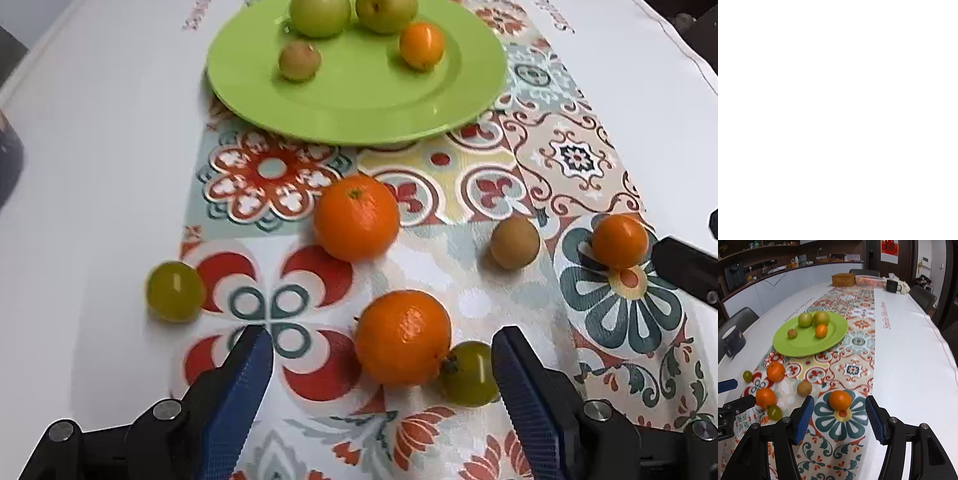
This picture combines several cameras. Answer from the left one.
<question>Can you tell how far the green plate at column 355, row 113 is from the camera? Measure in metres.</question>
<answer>0.23</answer>
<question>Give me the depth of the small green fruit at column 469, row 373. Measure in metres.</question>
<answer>0.15</answer>
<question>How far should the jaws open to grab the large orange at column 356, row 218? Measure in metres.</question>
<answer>0.04</answer>
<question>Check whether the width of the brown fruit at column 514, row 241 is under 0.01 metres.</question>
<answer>no</answer>
